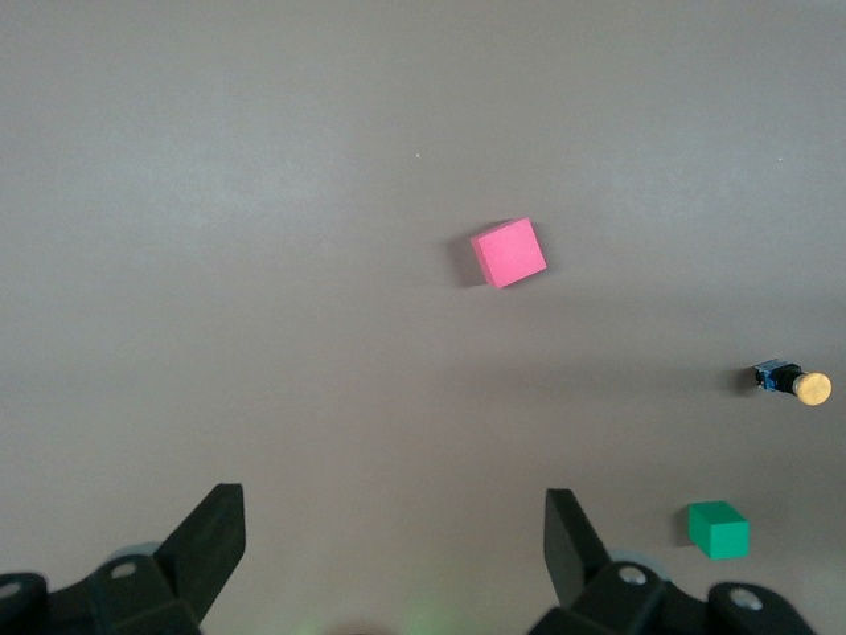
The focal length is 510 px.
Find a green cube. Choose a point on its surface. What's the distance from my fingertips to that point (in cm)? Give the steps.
Where the fingertips would meet: at (394, 517), depth: about 16.4 cm
Green cube: at (718, 529), depth: about 63.6 cm
Forward = object depth - fingertip depth = 63.6 - 16.4 = 47.2 cm
Right of the fingertips: about 37.5 cm
Down from the fingertips: about 19.6 cm
Straight-line distance = sqrt(forward^2 + right^2 + down^2) = sqrt(47.2^2 + 37.5^2 + 19.6^2) = 63.4 cm
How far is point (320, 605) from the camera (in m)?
0.681
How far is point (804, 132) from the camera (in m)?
0.606
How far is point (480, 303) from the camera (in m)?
0.623
